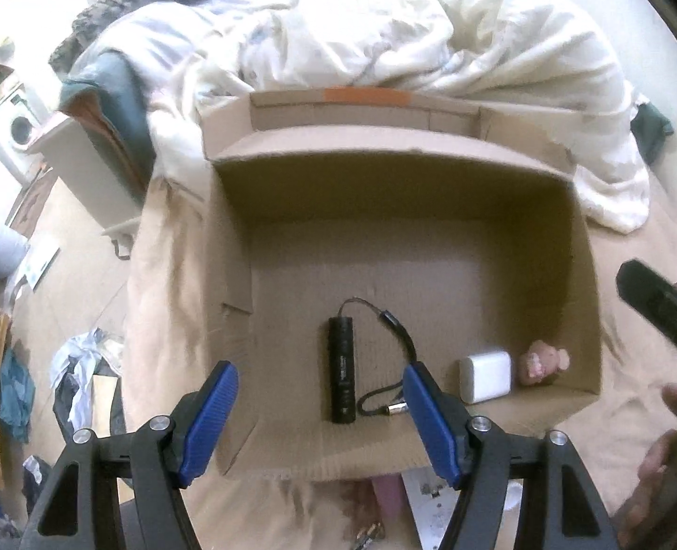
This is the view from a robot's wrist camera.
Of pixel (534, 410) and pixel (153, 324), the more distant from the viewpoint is pixel (153, 324).
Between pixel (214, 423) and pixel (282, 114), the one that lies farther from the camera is pixel (282, 114).
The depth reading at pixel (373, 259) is 25.7 cm.
